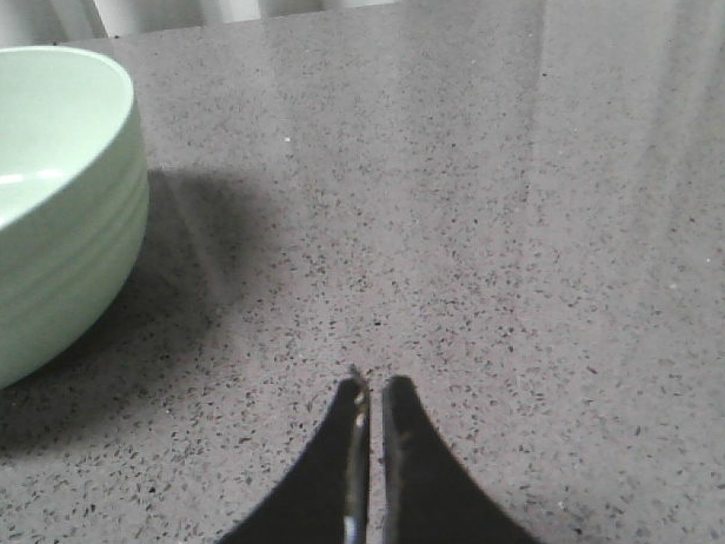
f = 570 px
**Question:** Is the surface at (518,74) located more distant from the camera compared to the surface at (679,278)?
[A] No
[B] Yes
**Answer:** B

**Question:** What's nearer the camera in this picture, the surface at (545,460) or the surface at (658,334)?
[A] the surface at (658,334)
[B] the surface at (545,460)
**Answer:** B

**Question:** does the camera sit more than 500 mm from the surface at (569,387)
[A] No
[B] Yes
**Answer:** A

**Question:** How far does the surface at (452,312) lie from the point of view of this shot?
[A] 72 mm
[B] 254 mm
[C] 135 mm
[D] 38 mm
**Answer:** B

